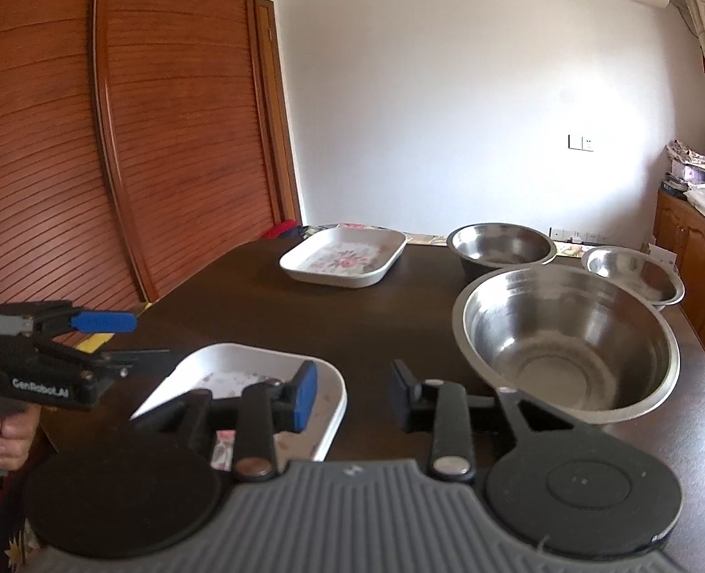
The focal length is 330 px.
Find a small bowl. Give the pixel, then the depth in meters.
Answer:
(634, 273), 0.285 meters

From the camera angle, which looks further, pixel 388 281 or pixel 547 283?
pixel 388 281

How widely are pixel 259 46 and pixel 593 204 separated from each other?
6.416 ft

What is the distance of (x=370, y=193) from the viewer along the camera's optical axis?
2199mm

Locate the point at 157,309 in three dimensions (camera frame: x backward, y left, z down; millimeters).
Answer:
(-397, 264, 30)

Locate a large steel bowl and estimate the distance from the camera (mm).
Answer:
[567,341], 236 mm

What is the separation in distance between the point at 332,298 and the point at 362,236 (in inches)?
6.09

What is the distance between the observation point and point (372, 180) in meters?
2.150

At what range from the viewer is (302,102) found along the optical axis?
6.734 ft

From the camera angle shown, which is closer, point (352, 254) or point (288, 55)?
point (352, 254)

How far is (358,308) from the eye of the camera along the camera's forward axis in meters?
0.339

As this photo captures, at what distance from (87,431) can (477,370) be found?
32.0 cm

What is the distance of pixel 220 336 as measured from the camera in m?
0.322

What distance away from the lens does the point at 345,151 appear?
2.123m

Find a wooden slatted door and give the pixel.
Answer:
[125, 172]

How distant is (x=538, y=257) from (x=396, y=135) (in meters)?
1.846

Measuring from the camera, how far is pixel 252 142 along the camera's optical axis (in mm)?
1174

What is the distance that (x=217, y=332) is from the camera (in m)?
0.329

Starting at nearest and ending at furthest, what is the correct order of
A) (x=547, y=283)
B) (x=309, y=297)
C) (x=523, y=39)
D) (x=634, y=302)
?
1. (x=634, y=302)
2. (x=547, y=283)
3. (x=309, y=297)
4. (x=523, y=39)

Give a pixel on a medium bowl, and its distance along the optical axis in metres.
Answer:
(502, 250), 0.385 metres

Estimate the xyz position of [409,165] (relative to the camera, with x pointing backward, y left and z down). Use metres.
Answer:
(-2.002, -0.360, -0.763)
